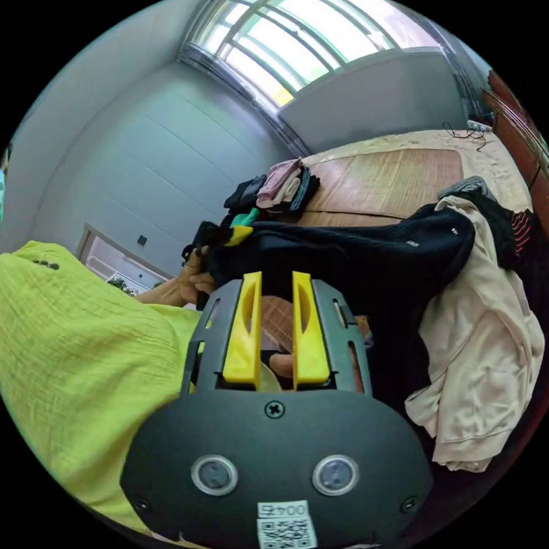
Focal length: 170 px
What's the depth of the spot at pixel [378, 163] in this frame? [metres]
0.734 m
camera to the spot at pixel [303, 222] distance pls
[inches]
36.2 in
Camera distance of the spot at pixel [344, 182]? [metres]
0.852 m
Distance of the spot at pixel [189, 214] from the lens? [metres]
1.745 m
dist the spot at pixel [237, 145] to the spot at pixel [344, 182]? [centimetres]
169.5 cm
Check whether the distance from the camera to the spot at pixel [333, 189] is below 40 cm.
nope
